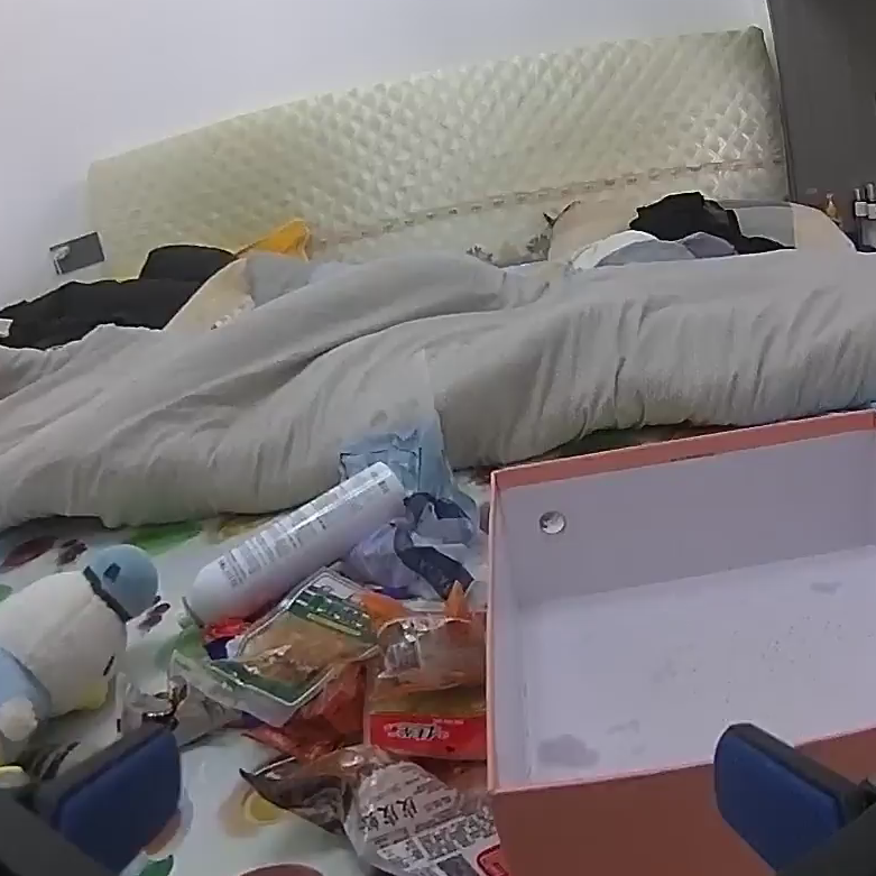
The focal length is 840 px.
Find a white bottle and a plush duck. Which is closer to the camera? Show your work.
White bottle: at (307, 541), depth ≈ 71.7 cm
Plush duck: at (39, 656), depth ≈ 57.6 cm
Compare the depths: 57.6 < 71.7
Closer: plush duck
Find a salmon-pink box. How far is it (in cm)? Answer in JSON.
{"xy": [805, 581], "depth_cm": 59.7}
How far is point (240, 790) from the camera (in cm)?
52.4
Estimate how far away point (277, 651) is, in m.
0.585
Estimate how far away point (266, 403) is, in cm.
94.4
